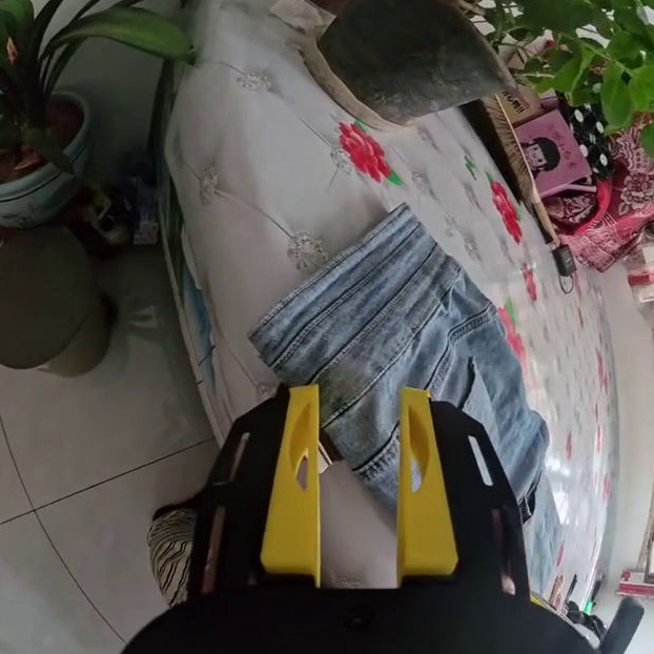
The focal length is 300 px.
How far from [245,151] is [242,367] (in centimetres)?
22.5

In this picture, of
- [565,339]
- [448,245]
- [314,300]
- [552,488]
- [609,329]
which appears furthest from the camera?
[609,329]

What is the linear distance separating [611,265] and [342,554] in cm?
259.0

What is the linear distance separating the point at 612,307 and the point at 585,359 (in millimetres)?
1145

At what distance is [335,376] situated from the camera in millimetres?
219

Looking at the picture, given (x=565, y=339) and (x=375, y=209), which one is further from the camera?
(x=565, y=339)

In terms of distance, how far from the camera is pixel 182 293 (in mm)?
678

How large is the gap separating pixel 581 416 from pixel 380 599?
1415 mm

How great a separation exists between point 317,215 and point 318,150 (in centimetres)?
9.6

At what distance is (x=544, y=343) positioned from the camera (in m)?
0.67

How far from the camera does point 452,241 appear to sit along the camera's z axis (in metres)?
0.47

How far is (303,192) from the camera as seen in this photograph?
0.30 meters

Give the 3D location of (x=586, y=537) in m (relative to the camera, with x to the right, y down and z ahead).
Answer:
(1.429, 1.103, 0.926)

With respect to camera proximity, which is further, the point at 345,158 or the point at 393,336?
the point at 345,158

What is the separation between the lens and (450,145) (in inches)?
22.57

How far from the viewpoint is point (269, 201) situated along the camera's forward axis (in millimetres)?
283

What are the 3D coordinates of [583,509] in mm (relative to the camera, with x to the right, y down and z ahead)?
(1202, 806, 861)

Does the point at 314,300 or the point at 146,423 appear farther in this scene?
the point at 146,423

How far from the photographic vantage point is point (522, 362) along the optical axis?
54.3 cm

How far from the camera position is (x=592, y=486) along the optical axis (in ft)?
3.31

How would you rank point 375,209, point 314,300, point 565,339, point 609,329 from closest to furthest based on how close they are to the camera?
1. point 314,300
2. point 375,209
3. point 565,339
4. point 609,329

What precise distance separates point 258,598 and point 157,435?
3.958 feet

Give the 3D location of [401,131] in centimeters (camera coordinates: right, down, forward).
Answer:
(11.7, -35.4, 46.7)
